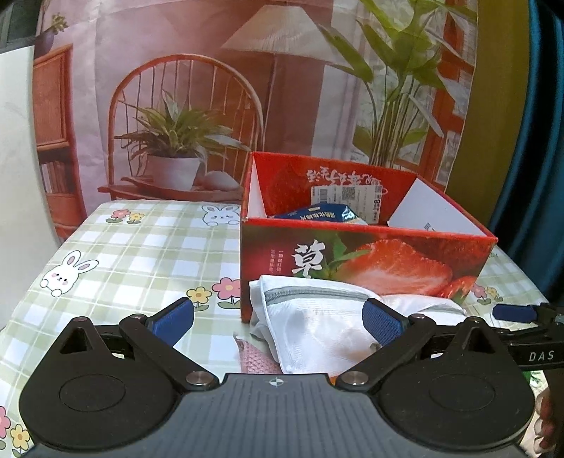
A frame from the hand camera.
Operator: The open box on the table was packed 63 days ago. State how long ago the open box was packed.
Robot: The open box was packed 63 days ago.
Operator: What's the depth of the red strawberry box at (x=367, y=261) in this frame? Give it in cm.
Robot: Approximately 23.6cm.
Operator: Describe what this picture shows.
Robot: A black two-fingered gripper is in front of a red box with strawberry pictures and a crumpled white bag on a table with a checked, bunny-patterned cloth.
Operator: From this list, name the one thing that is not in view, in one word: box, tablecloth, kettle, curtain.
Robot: Kettle
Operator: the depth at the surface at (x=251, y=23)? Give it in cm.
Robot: Approximately 41.5cm.
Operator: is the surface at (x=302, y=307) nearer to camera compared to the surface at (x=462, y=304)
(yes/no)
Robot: Yes.
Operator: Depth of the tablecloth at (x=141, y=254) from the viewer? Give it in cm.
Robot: Approximately 35.0cm.
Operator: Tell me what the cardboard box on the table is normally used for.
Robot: holding and carrying goods
